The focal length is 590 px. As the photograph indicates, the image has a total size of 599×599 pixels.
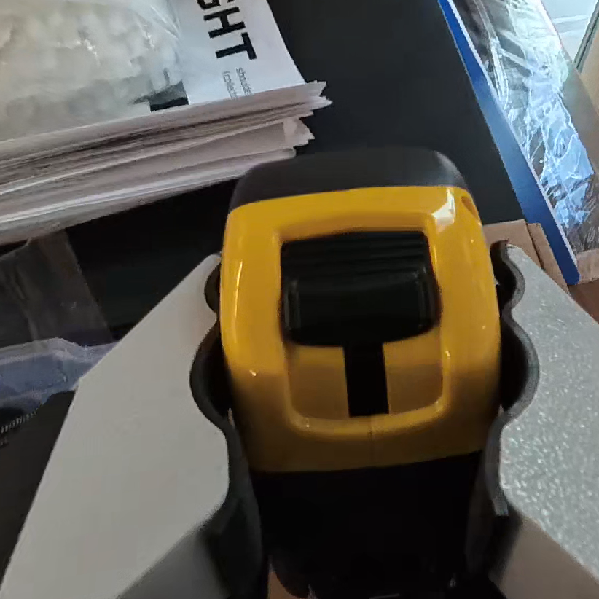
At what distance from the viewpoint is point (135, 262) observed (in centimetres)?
27.2

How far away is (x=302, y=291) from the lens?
92 mm

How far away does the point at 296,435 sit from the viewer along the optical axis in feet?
0.31

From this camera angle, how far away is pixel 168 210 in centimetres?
28.4

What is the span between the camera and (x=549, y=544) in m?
0.06

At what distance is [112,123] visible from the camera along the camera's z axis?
0.25 meters

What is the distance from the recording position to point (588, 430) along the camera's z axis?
0.08m
